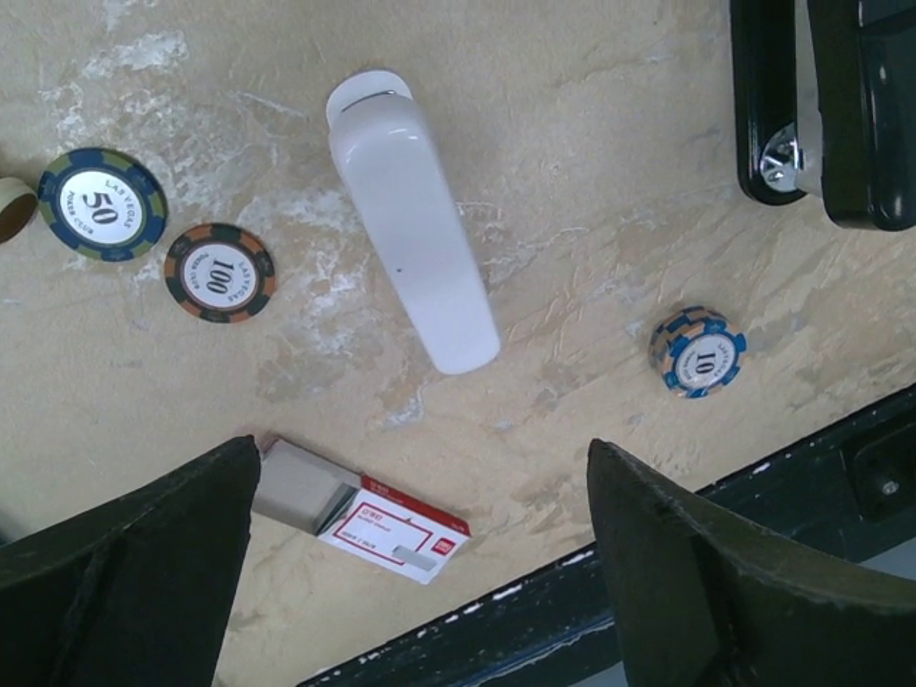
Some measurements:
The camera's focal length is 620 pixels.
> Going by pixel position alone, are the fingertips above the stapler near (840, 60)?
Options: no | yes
no
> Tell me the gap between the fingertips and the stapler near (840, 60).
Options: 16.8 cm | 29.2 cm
16.8 cm
